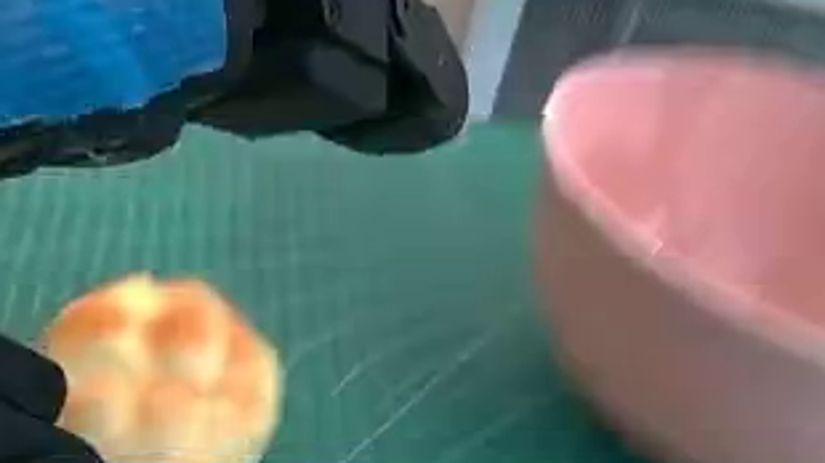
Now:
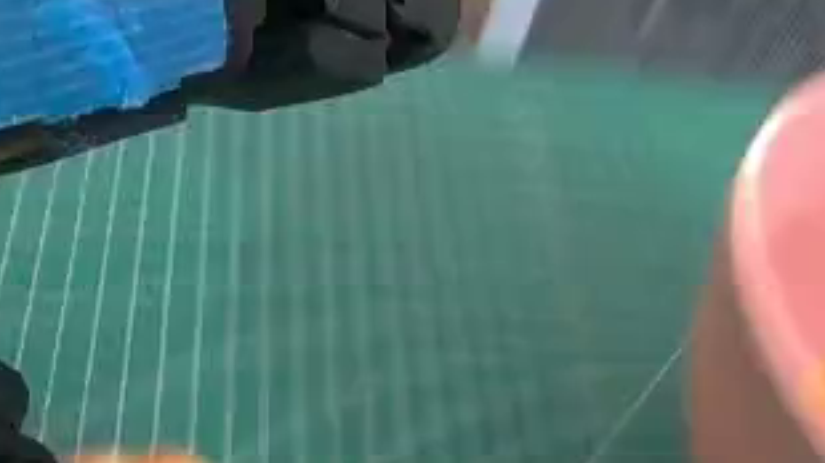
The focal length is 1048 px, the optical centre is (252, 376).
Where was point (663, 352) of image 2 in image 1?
[530, 285]
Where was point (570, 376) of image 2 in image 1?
[461, 296]
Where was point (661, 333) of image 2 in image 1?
[529, 275]
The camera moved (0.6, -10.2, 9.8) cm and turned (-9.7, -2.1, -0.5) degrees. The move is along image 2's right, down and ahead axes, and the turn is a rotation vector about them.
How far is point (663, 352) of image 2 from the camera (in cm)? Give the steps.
In image 1: (530, 285)
Lens distortion: small
Corrected for the turn = (530, 285) rotated by (9.7, 2.1, 0.5) degrees = (582, 103)
Disparity in y = 103 - 352 = -249 px
Pixels from centre = 103 - 376 = -273 px
Depth = (focal length * move down - pixels from centre * move ahead) / disparity = (1048 * (-10.2) - (-273) * 9.8) / (-249) = (-10689.6 - (-2675.4)) / (-249) = -8014.2 / (-249) = 32.2 cm
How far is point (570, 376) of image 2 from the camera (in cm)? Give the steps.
In image 1: (461, 296)
Lens distortion: small
Corrected for the turn = (461, 296) rotated by (9.7, 2.1, 0.5) degrees = (509, 114)
Disparity in y = 114 - 376 = -262 px
Pixels from centre = 114 - 376 = -262 px
Depth = (focal length * move down - pixels from centre * move ahead) / disparity = (1048 * (-10.2) - (-262) * 9.8) / (-262) = (-10689.6 - (-2567.6)) / (-262) = -8122 / (-262) = 31.0 cm
